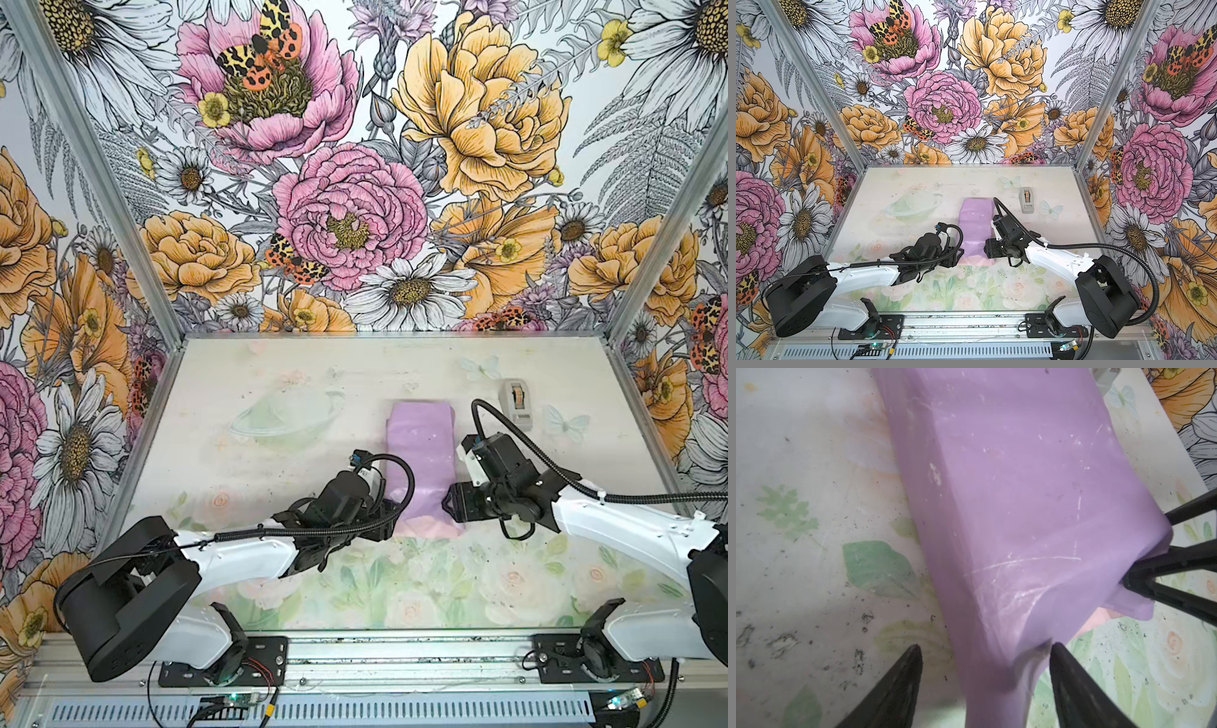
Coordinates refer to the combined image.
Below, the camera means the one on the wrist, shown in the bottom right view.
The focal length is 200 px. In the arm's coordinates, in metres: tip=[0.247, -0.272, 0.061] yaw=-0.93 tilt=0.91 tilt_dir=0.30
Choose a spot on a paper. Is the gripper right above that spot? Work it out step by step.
Paper: at (1018, 492)
Going straight down, the gripper lands at: (985, 658)
Offset right in the image ≈ 0.001 m
Offset up in the image ≈ 0.064 m
Image right, in the arm's axes = (cos(yaw), sin(yaw)) = (cos(-0.93), sin(-0.93)) = (0.598, -0.802)
Image up, in the arm's axes = (-sin(yaw), cos(yaw)) = (0.802, 0.598)
Move = offset right · image right + offset up · image up = 0.001 · (0.598, -0.802) + 0.064 · (0.802, 0.598) = (0.052, 0.037) m
Goal = tip + move = (0.247, -0.272) + (0.052, 0.037) = (0.299, -0.235) m
Length of the move = √(0.052² + 0.037²) = 0.064 m
Lined up (within 0.02 m)? 0.064 ≥ 0.02, so no
